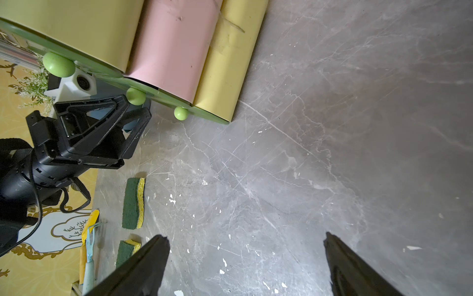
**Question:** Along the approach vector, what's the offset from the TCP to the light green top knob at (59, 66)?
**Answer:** 103 mm.

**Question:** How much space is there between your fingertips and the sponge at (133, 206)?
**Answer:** That's about 398 mm.

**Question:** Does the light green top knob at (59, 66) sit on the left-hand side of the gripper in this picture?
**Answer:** Yes

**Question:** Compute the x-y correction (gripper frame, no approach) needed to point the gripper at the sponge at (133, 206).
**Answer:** It's 257 mm left and 199 mm down in the gripper's frame.

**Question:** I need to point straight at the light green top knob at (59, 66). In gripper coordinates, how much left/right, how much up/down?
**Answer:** You'd move 168 mm left and 83 mm up.

